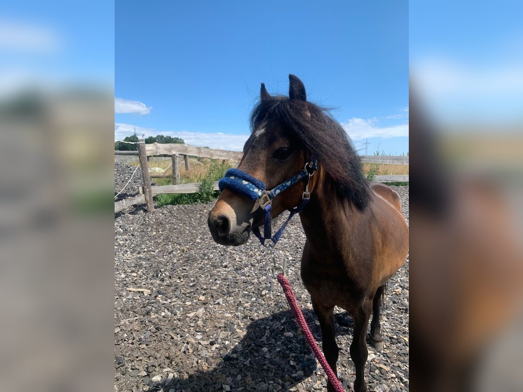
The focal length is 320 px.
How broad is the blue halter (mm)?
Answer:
Close to 172 mm.
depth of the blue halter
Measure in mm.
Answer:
The camera is 897 mm from the blue halter.
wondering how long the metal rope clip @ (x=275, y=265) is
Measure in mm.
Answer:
Approximately 107 mm.
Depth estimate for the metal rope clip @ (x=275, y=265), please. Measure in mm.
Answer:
The depth is 958 mm.
